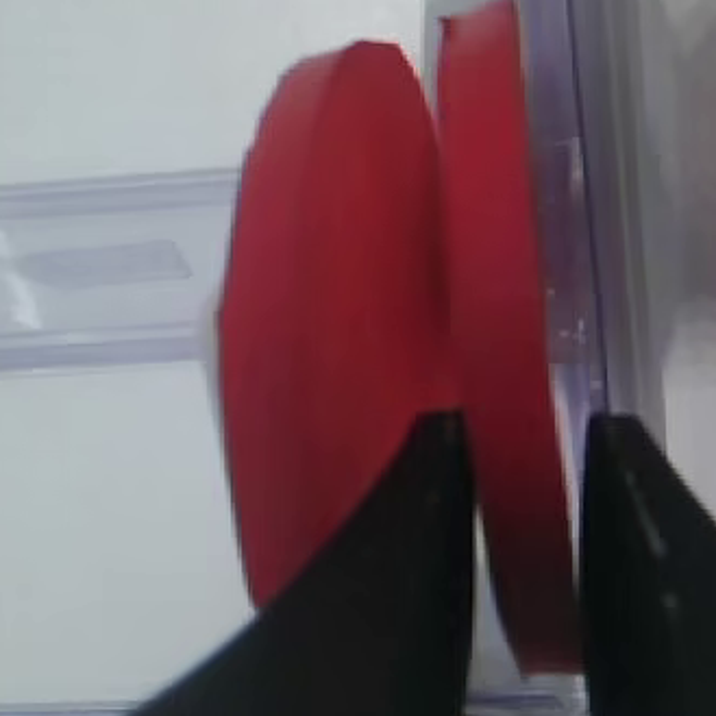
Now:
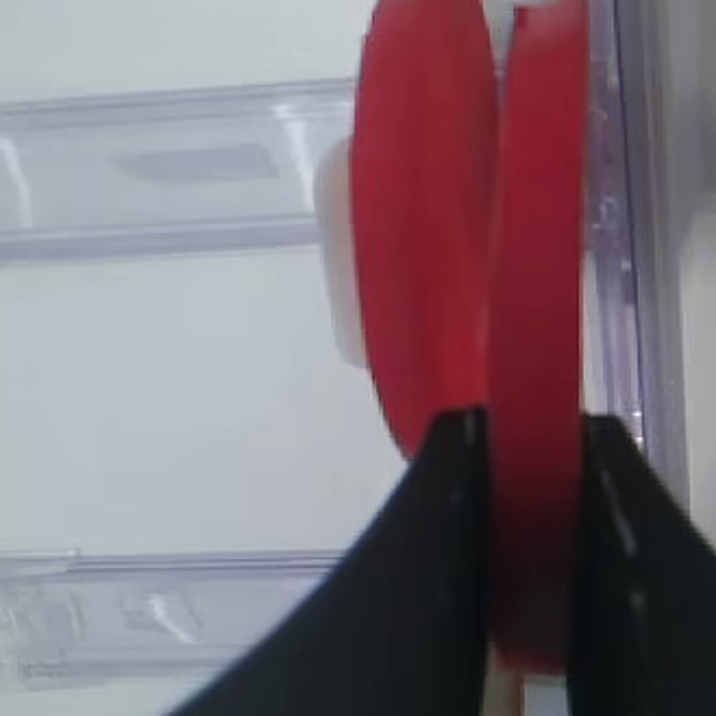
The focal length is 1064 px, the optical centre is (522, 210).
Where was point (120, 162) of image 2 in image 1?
[9, 263]
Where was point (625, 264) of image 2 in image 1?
[595, 379]
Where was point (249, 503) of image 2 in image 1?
[170, 648]
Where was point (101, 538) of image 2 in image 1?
[2, 687]
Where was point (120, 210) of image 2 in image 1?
[11, 317]
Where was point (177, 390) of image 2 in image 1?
[83, 521]
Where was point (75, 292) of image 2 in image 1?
out of view
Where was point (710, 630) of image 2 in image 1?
on the gripper
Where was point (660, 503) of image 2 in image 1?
on the gripper
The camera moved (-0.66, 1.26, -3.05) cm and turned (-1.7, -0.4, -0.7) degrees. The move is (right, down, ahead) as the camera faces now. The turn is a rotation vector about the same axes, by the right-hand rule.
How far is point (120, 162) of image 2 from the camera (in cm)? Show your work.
In image 1: (9, 263)
Lens distortion: small
Without the rotation = (9, 263) rotated by (1.7, 0.4, 0.7) degrees = (18, 225)
Disparity in x = 18 - 120 = -102 px
Pixels from centre = 18 - 522 = -504 px
Depth = (focal length * move right - pixels from centre * move ahead) / disparity = (1064 * (-0.66) - (-504) * (-3.05)) / (-102) = (-702.24 - 1537.2) / (-102) = -2239.44 / (-102) = 22.0 cm
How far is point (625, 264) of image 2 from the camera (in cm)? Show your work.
In image 1: (595, 379)
Lens distortion: small
Without the rotation = (595, 379) rotated by (1.7, 0.4, 0.7) degrees = (600, 348)
Disparity in y = 348 - 264 = 84 px
Pixels from centre = 348 - 210 = 138 px
Depth = (focal length * move down - pixels from centre * move ahead) / disparity = (1064 * 1.26 - 138 * (-3.05)) / 84 = (1340.64 - (-420.9)) / 84 = 1761.54 / 84 = 21.0 cm
